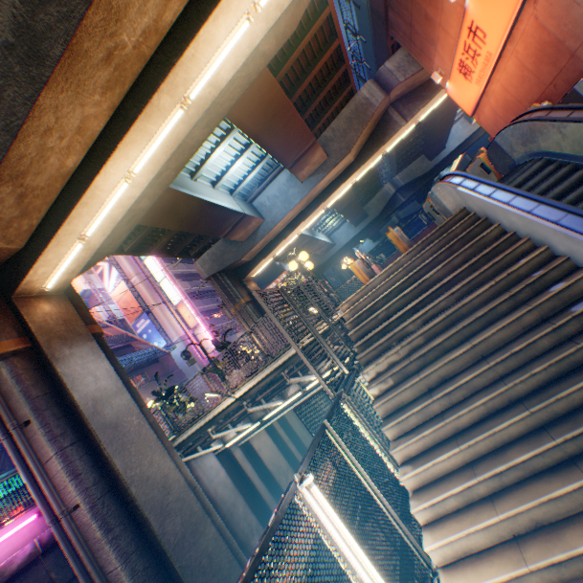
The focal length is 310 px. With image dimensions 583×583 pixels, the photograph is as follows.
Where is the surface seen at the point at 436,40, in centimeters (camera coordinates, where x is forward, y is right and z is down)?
(1196, 563, -975)

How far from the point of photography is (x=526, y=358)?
4446mm

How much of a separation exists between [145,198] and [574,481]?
11890 millimetres

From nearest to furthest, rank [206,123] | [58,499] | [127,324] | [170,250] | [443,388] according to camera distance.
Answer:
[443,388], [58,499], [206,123], [170,250], [127,324]

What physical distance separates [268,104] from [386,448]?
39.3 ft

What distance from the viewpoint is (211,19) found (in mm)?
6485

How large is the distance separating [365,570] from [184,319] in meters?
35.4

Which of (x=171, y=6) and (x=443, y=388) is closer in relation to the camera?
(x=443, y=388)

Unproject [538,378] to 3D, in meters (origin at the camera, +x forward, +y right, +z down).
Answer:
(4.15, 3.41, 1.20)

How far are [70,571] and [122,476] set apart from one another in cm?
297

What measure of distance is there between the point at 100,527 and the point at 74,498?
1.03m

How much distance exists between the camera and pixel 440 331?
5.80 metres

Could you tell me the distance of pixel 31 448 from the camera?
7842 mm

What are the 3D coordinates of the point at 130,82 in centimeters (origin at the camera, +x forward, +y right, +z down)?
(712, -367, -477)

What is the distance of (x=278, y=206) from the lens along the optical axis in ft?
64.2

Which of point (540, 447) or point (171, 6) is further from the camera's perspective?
point (171, 6)

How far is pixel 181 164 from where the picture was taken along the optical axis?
10162 millimetres

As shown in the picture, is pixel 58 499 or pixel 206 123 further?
pixel 206 123

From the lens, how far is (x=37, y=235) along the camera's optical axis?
8.73m

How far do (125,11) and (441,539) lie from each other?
1009cm

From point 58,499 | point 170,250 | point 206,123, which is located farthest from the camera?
point 170,250

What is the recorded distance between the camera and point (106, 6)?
578cm

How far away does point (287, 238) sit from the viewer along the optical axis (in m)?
21.3
